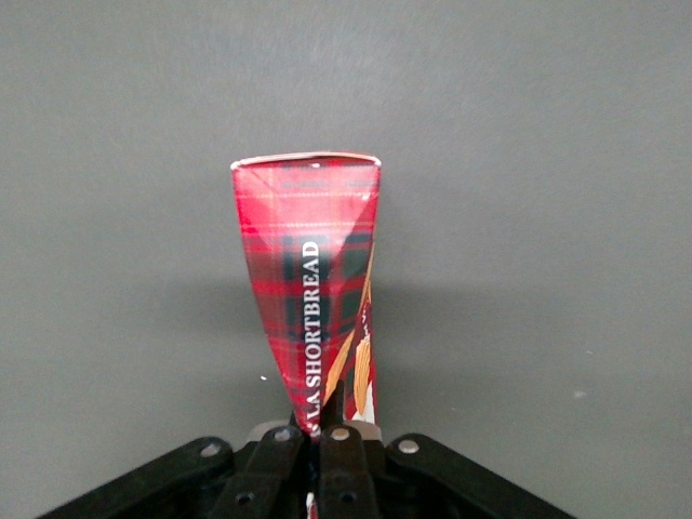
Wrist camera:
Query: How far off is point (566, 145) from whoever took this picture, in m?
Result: Maybe 0.240 metres.
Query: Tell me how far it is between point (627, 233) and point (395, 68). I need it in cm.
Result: About 17.0 centimetres, straight-line.
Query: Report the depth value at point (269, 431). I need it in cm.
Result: 12.1 centimetres or so.
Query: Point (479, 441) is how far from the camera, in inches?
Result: About 11.1 inches from the camera.
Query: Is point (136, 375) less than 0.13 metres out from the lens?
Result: no
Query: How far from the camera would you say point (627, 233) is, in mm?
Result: I'd estimate 252 millimetres.
